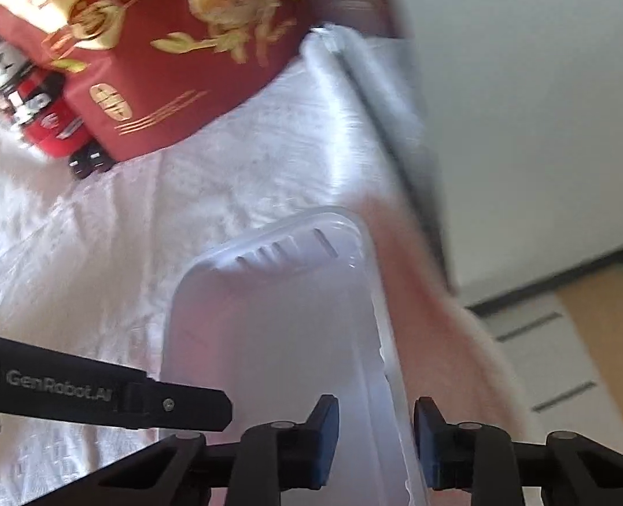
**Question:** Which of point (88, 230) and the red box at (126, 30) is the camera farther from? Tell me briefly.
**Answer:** Point (88, 230) is further.

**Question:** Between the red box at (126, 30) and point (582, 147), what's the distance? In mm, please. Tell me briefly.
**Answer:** I'd say 336 mm.

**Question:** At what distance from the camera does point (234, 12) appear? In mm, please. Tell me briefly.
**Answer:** Looks like 335 mm.

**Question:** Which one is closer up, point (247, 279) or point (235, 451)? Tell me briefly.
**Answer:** Point (235, 451) sits closer.

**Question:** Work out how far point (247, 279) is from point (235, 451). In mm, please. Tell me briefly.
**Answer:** Looks like 122 mm.

